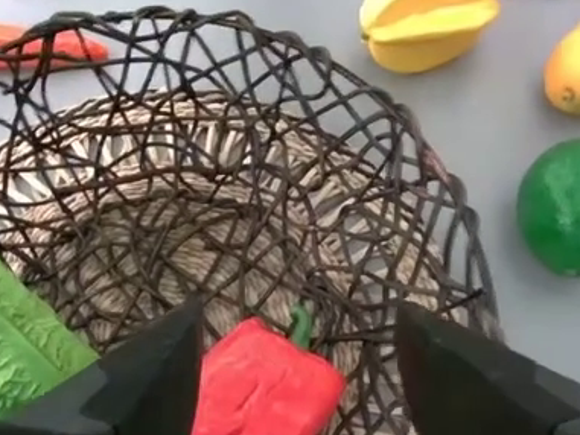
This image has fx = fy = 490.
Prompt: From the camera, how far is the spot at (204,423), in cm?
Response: 21.1cm

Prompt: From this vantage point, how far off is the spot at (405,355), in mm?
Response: 99mm

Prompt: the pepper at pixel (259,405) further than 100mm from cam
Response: yes

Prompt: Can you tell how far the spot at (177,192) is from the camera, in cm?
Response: 33.0cm

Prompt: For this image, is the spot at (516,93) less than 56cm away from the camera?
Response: yes

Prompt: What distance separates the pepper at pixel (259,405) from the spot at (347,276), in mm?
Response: 118mm

